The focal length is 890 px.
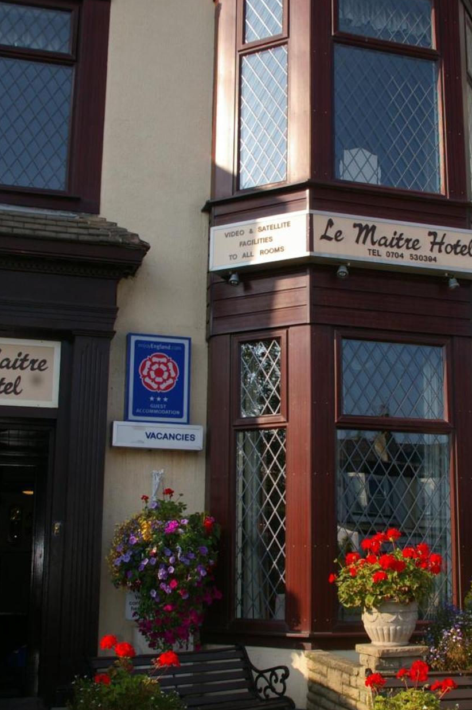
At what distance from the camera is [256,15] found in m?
9.18

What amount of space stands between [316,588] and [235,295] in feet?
9.22

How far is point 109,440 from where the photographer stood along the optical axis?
8207mm

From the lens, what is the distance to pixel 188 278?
8.79 meters

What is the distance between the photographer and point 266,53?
8.99m

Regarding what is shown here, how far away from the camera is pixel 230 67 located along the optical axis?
9.08 meters

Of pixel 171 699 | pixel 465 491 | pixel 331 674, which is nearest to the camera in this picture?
pixel 171 699

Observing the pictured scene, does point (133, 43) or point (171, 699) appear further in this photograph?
point (133, 43)

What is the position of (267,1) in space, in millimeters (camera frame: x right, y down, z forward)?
(322, -3556, 9161)

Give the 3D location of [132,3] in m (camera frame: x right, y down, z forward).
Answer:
(-1.05, -3.57, 9.28)

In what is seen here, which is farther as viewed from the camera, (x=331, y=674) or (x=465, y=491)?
(x=465, y=491)

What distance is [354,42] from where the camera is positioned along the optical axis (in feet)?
29.1

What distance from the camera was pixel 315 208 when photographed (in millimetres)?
8222

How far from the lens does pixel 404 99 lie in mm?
8955

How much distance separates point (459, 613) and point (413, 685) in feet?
4.68

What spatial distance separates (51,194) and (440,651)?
5.40 meters

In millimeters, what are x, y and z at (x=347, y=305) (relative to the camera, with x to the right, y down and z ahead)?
(1019, -449, 8170)

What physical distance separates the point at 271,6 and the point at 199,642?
6.25 metres

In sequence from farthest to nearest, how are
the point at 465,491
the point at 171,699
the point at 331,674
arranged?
the point at 465,491, the point at 331,674, the point at 171,699

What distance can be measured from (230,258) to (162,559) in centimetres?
285

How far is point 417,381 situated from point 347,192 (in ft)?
6.18

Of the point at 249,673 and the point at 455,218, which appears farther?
the point at 455,218

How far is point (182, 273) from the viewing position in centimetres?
879
